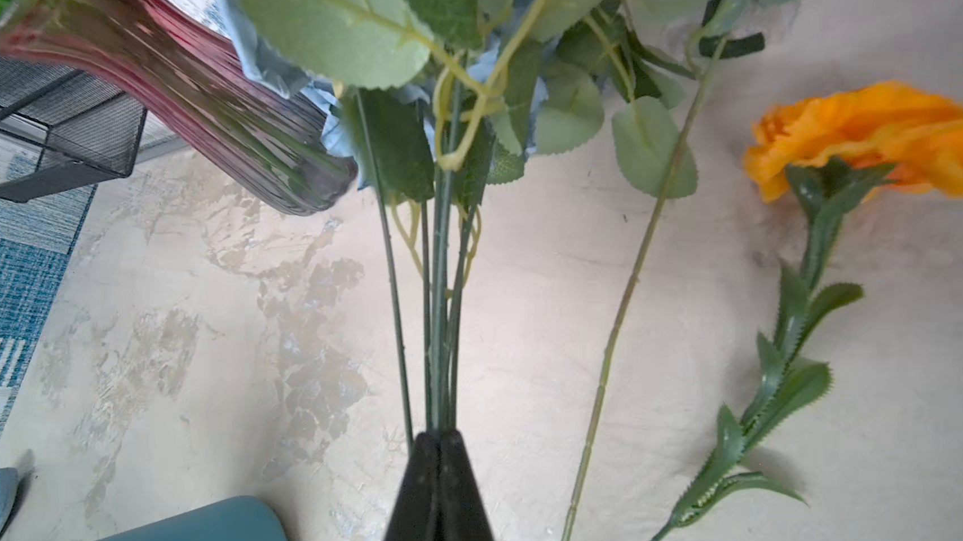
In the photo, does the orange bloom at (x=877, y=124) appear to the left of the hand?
no

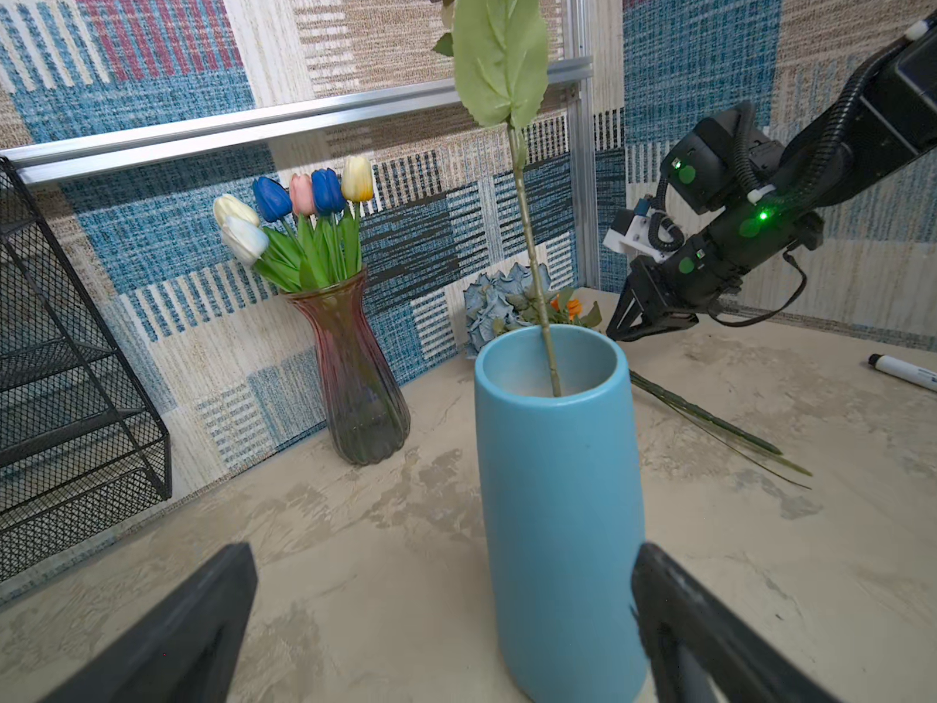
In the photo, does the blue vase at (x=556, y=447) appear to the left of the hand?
no

